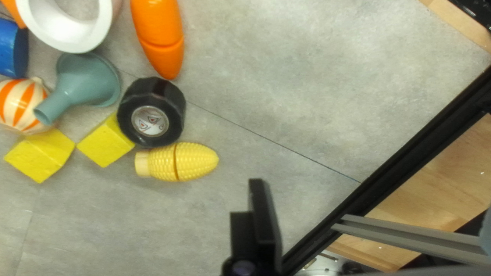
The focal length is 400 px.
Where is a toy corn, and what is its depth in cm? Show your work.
Pixel: (177, 161)
Edges: (134, 161), (218, 161)
Apparent span = 218 - 134 = 84 px
Real span ≈ 7.9 cm
Depth = focal length × real span / apparent span = 400 × 7.9 / 84 = 37.6 cm
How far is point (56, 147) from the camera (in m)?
0.371
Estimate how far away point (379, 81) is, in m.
0.336
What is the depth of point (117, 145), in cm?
35.1
